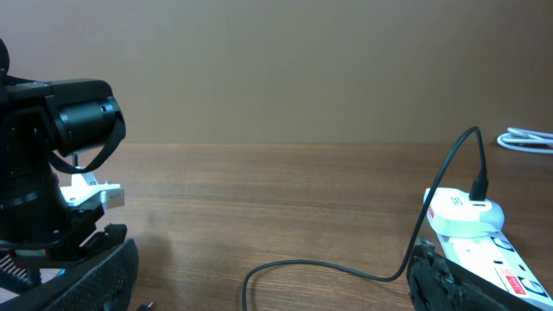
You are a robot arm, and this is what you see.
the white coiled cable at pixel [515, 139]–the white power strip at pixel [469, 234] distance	14.4 in
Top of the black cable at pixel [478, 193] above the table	3.6 in
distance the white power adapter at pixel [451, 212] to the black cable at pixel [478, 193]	1.6 in
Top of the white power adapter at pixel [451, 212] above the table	2.4 in
